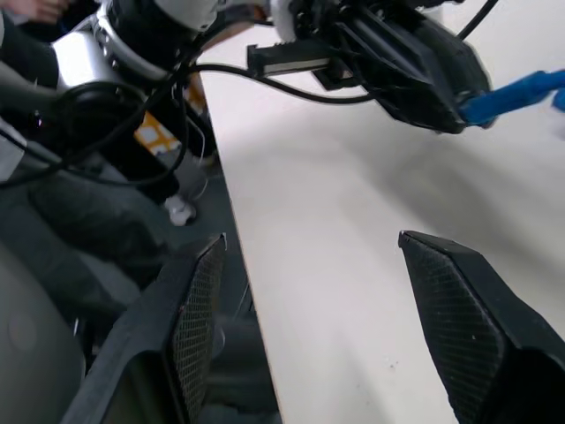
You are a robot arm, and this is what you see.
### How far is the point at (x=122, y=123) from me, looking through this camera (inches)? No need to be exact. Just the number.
11

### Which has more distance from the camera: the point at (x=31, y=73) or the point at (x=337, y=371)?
point at (x=31, y=73)

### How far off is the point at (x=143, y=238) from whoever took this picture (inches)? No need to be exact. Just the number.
37

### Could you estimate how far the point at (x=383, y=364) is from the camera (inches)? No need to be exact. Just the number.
7

